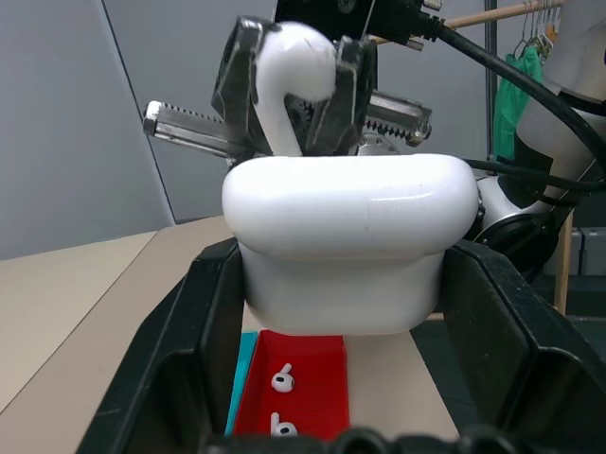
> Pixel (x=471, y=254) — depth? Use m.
0.081
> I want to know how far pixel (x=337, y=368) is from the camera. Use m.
0.308
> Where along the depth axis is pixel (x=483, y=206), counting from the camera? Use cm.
30.8
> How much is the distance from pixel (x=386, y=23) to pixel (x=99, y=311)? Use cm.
49.1
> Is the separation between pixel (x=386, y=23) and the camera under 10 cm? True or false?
False
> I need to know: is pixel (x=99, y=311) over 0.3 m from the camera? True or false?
True
